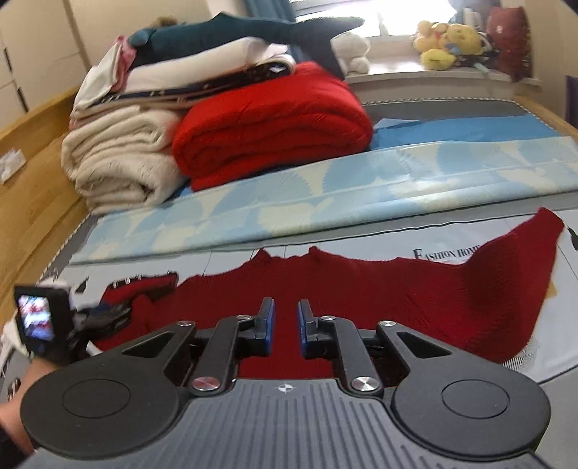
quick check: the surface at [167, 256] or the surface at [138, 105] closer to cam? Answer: surface at [167, 256]
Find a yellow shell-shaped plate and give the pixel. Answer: Yellow shell-shaped plate not visible.
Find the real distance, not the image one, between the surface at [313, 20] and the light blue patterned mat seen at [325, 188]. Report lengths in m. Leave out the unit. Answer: 0.514
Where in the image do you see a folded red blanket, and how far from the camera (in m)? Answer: [275, 123], 0.626 meters
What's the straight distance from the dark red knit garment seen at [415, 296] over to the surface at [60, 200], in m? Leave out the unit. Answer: 1.278
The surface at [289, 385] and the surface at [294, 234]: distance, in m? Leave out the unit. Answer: 0.481
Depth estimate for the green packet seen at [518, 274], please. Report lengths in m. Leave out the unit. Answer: Not visible.
